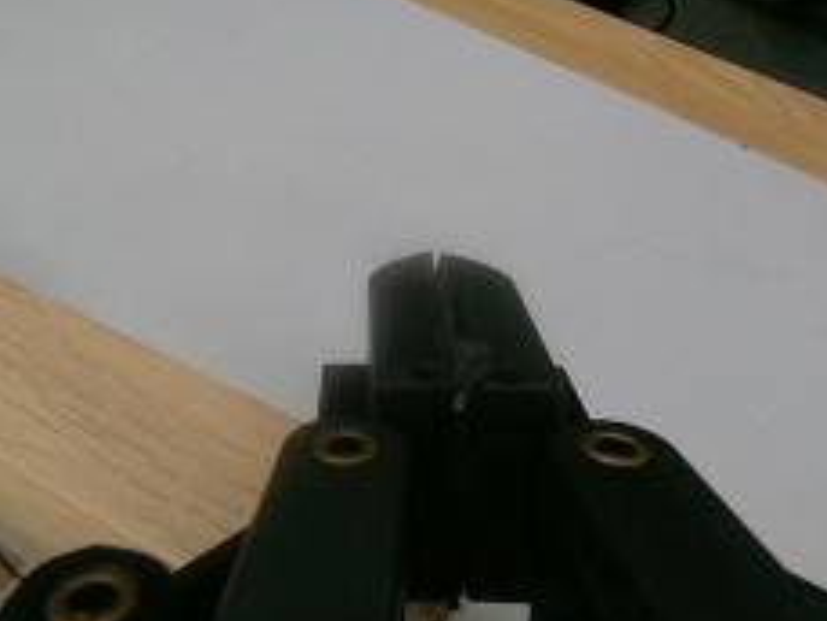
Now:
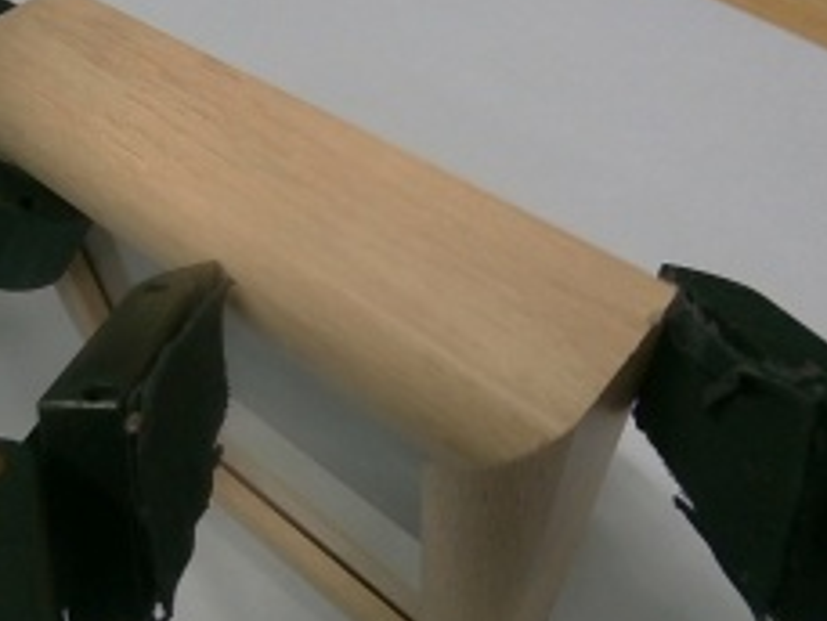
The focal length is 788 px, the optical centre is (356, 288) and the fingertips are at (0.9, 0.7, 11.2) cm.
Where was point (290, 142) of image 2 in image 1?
[102, 386]
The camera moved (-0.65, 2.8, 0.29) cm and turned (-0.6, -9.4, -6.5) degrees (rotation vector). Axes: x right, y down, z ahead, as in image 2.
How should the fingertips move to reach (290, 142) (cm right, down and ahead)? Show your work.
In image 1: (102, 386)
Lens distortion: small
Without the rotation = (102, 386) rotated by (0.6, 9.4, 6.5) degrees = (230, 353)
Shift in y = 353 - 142 = 211 px
Pixels from centre = 353 - 288 = 65 px
Depth = (focal length × move down - pixels from centre × move ahead) / shift = (788 × 2.8 - 65 × 0.29) / 211 = (2206.4 - 18.85) / 211 = 2187.55 / 211 = 10.4 cm
Right of the camera = (x - centre x) × depth / focal length = (290 - 356) × 10.4 / 788 = -0.9 cm
Down from the camera = (y - centre y) × depth / focal length = (142 - 288) × 10.4 / 788 = -1.9 cm
From the fingertips = (right, down, depth) - fingertips = (-0.9, -1.9, 10.4) - (0.9, 0.7, 11.2) = (-1.8, -2.6, -0.8) cm
Between the fingers? no
